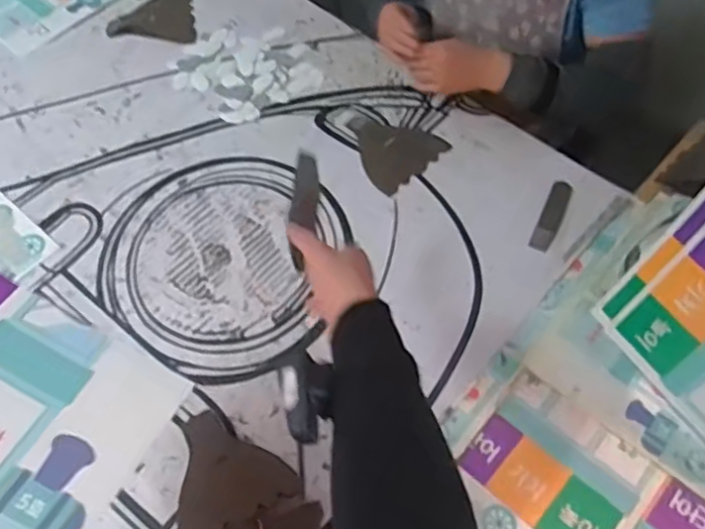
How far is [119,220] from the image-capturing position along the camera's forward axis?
1038mm

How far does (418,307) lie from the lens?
3.111ft

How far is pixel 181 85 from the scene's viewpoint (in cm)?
119.5

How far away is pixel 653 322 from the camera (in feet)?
2.91

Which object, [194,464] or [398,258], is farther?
[398,258]

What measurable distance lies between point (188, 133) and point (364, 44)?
0.39 meters

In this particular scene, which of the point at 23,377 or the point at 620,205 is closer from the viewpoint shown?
the point at 23,377

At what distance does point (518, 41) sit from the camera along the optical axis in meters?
1.15

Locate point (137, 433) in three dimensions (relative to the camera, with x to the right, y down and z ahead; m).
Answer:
(-0.277, 0.217, 0.838)

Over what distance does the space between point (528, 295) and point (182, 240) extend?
21.04 inches

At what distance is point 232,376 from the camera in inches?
35.56

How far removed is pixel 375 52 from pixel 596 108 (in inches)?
18.14

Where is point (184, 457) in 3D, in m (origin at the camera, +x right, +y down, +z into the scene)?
(-0.215, 0.246, 0.834)

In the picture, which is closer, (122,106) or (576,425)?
(576,425)

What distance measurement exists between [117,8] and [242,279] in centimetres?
70.3

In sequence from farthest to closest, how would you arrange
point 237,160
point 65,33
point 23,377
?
point 65,33 > point 237,160 > point 23,377

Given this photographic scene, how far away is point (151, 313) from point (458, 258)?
0.46m

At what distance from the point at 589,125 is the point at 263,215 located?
72.4cm

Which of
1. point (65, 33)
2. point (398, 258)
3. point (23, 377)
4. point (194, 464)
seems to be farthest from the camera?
point (65, 33)

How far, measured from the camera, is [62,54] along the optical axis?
1.24m

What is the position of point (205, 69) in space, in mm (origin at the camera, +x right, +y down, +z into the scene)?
(-275, -364, 1221)

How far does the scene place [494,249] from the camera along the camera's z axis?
1009 millimetres

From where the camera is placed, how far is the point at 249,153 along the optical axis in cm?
111.2
